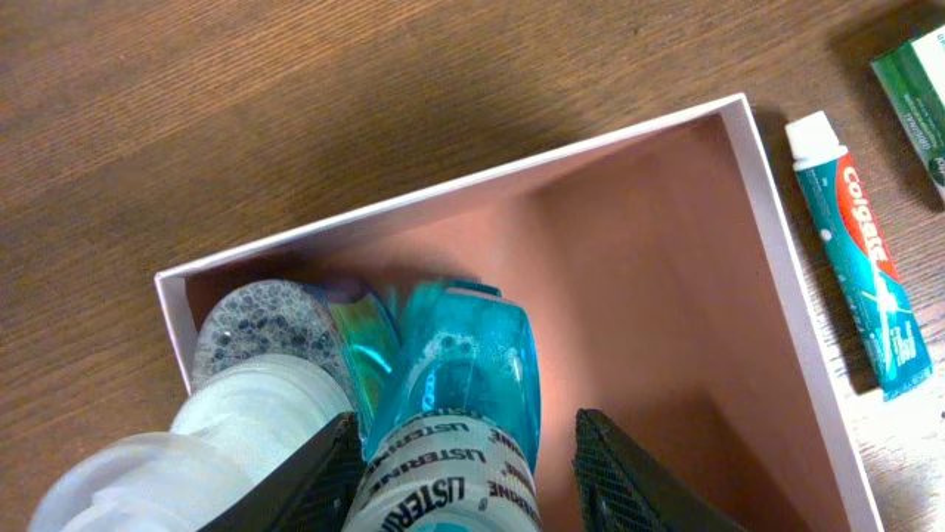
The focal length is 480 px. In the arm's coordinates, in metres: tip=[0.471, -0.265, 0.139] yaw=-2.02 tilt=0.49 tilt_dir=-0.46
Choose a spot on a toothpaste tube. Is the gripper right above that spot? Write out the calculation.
Toothpaste tube: at (829, 176)
Going straight down, the gripper lands at: (468, 437)
Gap right in the picture: about 0.167 m
Gap up in the picture: about 0.082 m
Picture right, in the arm's axes = (cos(yaw), sin(yaw)) = (cos(-2.02), sin(-2.02)) = (-0.434, -0.901)
Picture up, in the arm's axes = (-sin(yaw), cos(yaw)) = (0.901, -0.434)
Move = gap right * picture right + gap up * picture up = 0.167 * (-0.434, -0.901) + 0.082 * (0.901, -0.434) = (0.001, -0.186) m
Goal = tip + move = (0.471, -0.265) + (0.001, -0.186) = (0.472, -0.451) m
Distance to move = sqrt(0.001^2 + (-0.186)^2) = 0.186 m
Lined up (within 0.02 m)? 0.186 >= 0.02, so no
